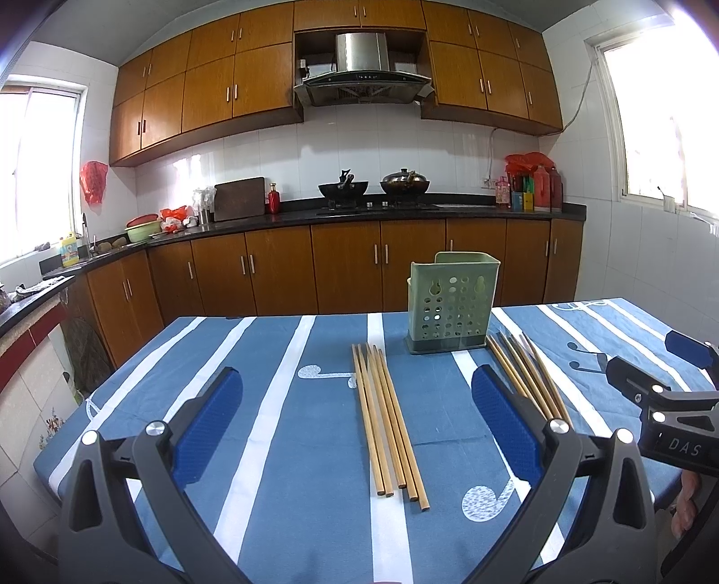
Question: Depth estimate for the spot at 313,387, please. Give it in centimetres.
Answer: Roughly 35cm.

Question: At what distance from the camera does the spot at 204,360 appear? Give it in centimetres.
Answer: Roughly 40cm.

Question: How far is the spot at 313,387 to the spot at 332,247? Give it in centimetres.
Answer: Roughly 120cm.

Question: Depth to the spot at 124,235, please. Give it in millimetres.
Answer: Roughly 1613mm.

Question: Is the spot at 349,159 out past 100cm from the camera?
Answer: Yes.

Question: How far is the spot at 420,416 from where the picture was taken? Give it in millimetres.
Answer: Roughly 284mm.

